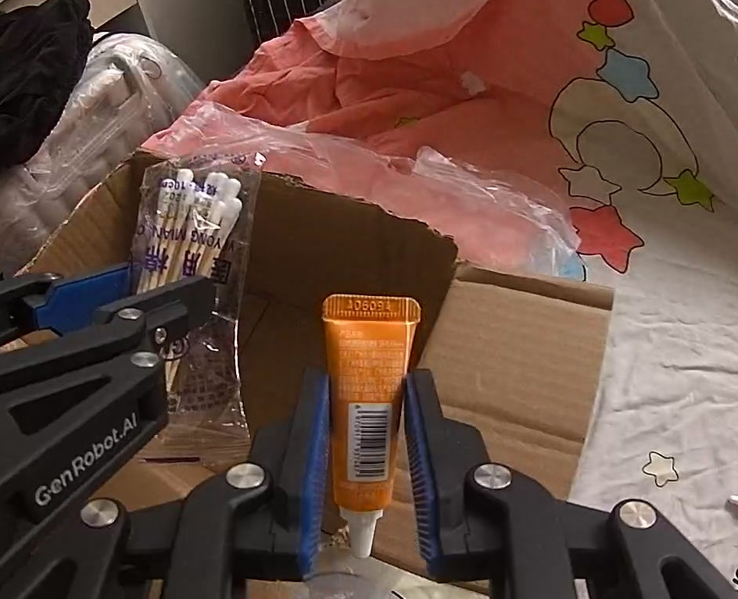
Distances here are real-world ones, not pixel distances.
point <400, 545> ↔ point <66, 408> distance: 13 cm
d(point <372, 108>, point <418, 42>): 9 cm
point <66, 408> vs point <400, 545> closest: point <66, 408>
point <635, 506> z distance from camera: 7 cm
